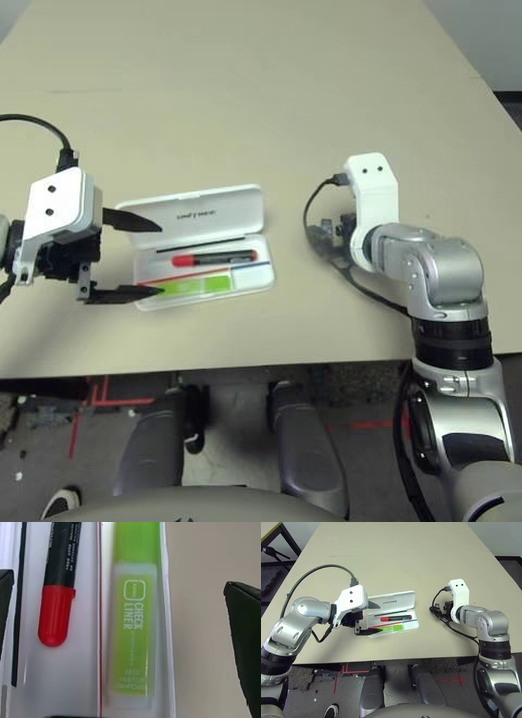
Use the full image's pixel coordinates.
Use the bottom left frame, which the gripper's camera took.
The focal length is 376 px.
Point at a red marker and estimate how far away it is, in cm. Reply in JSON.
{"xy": [59, 549], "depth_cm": 21.6}
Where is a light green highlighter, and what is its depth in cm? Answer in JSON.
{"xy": [133, 603], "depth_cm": 20.4}
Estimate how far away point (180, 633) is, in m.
0.204
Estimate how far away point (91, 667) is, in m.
0.202
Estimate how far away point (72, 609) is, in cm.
21.3
